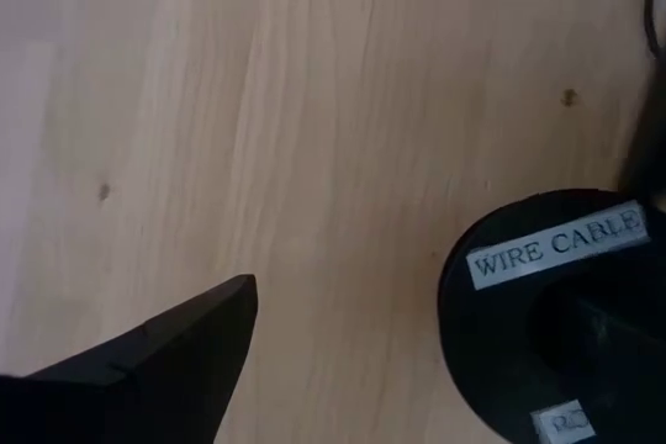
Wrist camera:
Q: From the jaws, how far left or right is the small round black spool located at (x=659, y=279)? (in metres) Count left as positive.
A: -0.060
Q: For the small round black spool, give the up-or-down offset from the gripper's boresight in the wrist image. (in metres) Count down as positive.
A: -0.012
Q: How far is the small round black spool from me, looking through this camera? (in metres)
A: 0.094
